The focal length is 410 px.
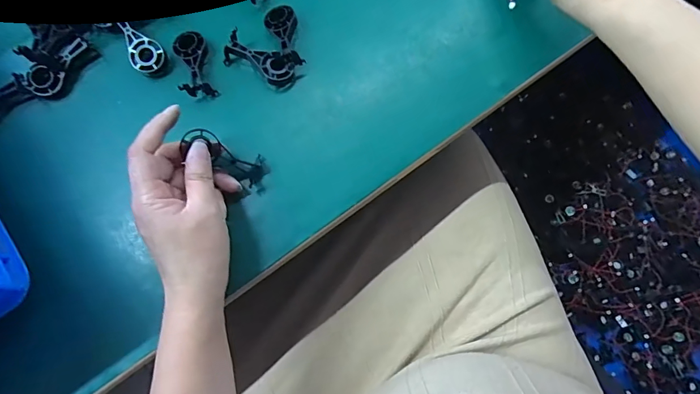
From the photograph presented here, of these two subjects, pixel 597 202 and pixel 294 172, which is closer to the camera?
pixel 294 172

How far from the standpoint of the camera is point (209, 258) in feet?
0.94

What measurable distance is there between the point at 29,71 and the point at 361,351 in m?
0.39

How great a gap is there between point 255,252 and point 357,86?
17.0cm

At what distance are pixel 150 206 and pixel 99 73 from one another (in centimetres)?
17.5

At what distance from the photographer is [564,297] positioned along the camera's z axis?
26.83 inches

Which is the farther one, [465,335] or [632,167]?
[632,167]

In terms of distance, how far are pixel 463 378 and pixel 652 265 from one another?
21.28 inches

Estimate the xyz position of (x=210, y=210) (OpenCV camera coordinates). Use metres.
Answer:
(-0.099, 0.009, 0.294)

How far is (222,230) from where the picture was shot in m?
0.30

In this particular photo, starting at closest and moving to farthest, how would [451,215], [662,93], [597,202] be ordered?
[662,93] < [451,215] < [597,202]

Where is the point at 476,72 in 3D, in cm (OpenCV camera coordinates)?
(11.9, -11.8, 39.0)

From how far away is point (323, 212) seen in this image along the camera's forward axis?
0.35 m

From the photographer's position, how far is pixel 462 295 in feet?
1.39

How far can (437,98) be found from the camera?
383 millimetres

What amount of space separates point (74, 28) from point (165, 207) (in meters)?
0.21

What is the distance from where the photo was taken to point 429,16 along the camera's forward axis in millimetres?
390

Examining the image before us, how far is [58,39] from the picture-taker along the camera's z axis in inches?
13.74

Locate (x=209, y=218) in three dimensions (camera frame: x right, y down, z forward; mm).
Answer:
(-98, 15, 291)

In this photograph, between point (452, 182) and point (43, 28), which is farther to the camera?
point (452, 182)

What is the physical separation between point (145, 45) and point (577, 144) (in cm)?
69.0

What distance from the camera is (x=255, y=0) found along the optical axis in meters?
0.38

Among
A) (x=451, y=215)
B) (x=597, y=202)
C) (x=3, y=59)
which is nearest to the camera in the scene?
(x=3, y=59)
